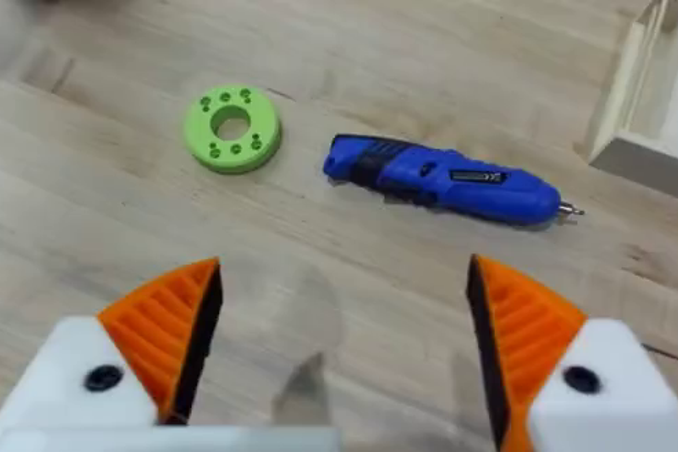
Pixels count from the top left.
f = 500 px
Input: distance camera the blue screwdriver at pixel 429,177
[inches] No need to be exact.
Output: 17in
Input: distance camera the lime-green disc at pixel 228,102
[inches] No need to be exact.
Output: 19in
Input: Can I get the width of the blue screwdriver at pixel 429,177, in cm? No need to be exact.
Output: 5cm
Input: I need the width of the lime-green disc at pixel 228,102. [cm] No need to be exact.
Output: 9cm
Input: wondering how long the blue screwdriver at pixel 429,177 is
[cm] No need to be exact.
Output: 23cm
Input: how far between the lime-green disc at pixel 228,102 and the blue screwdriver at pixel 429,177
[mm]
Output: 202mm
